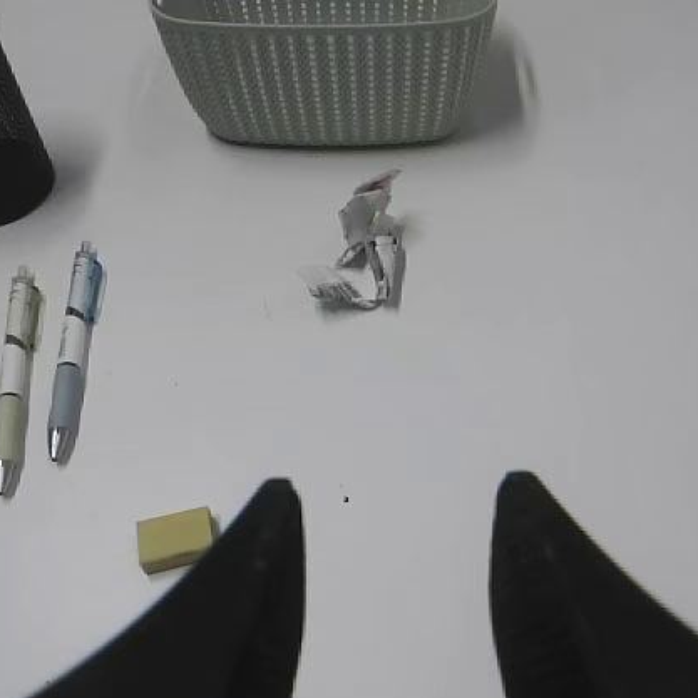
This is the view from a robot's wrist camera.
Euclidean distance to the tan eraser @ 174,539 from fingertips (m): 0.26
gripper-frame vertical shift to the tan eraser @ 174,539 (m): 0.14 down
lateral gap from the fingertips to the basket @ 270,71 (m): 0.07 to the left
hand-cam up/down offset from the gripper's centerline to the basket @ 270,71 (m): 0.03 up
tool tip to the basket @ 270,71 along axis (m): 0.41
